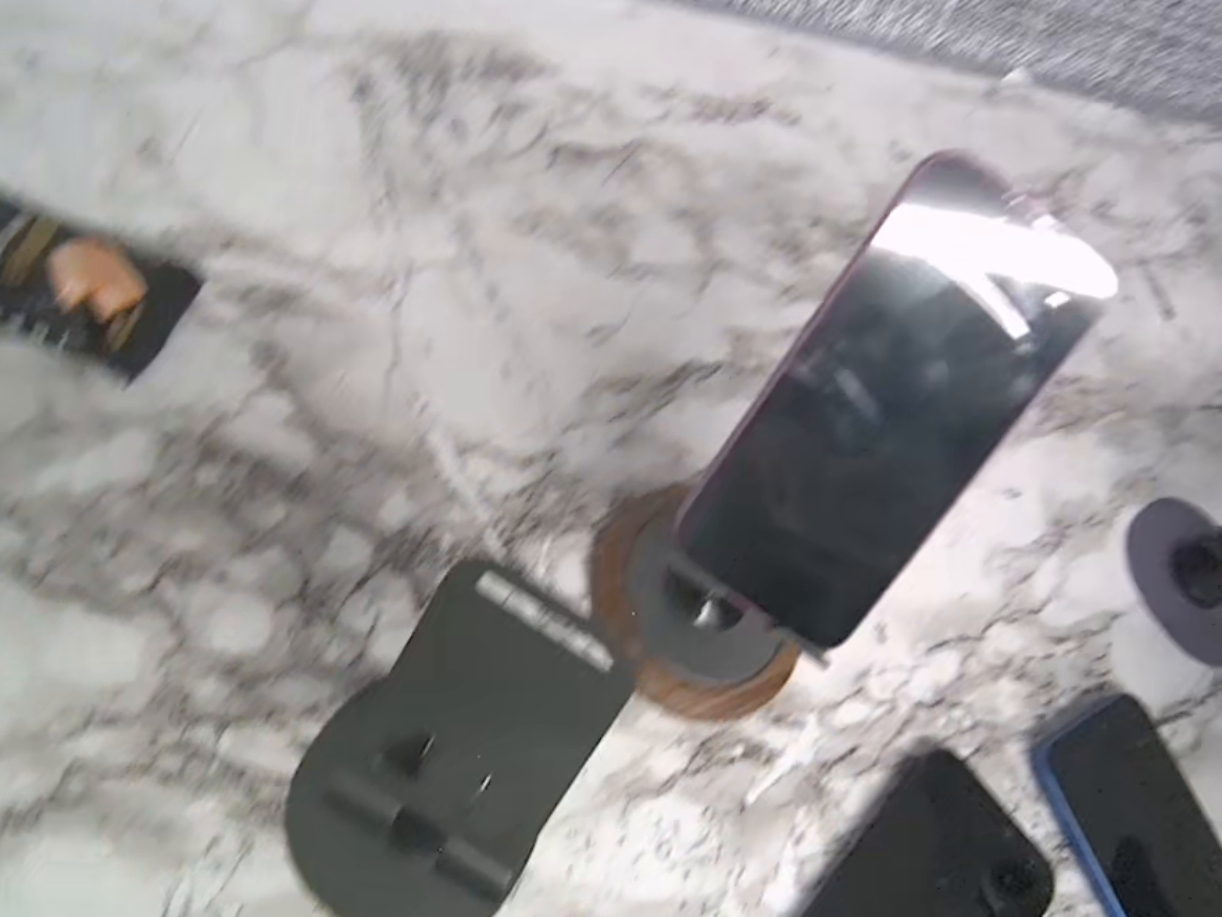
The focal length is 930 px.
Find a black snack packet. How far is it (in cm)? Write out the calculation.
Position in the image: (84, 293)
Opposite edges: (35, 341), (79, 227)
Size in the image = sqrt((79 - 35)**2 + (341 - 227)**2) = 122 px
Physical size ~ 4.1 cm
Depth = focal length * physical size / size in the image = 930 * 4.1 / 122 = 31.3 cm
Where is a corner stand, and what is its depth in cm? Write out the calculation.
Position in the image: (713, 659)
Opposite edges: (611, 516), (750, 714)
Size in the image = sqrt((750 - 611)**2 + (714 - 516)**2) = 242 px
Physical size ~ 9.1 cm
Depth = focal length * physical size / size in the image = 930 * 9.1 / 242 = 35.0 cm
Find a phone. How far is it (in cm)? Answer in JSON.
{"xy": [1121, 798], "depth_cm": 40.1}
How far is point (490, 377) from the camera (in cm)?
39.0
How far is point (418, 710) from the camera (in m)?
0.248
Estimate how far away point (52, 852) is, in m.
0.277
